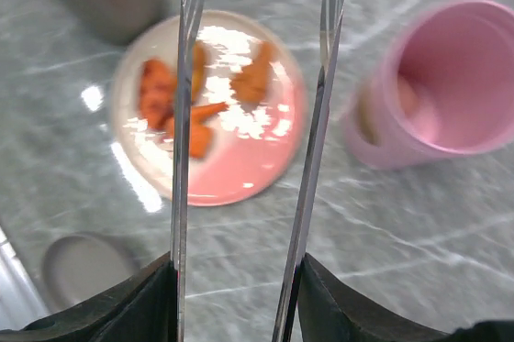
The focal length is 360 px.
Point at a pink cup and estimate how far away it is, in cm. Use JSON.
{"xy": [466, 60], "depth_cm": 29.1}
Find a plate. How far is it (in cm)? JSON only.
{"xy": [254, 148], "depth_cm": 39.5}
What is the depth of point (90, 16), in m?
0.336
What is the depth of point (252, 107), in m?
0.392
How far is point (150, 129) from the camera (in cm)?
39.8
